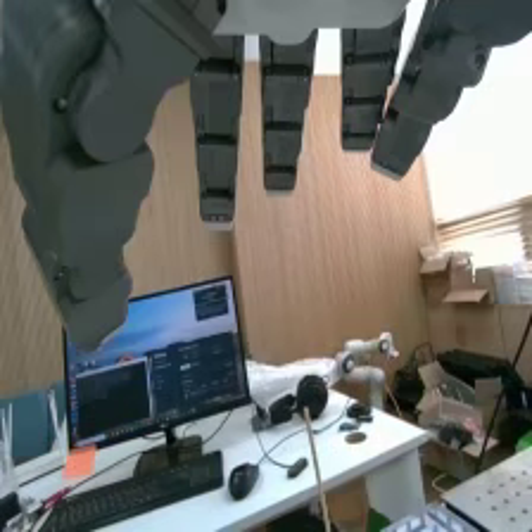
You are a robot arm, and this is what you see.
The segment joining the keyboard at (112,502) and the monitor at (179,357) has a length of 33.9 centimeters.
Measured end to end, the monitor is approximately 53.5 centimeters.
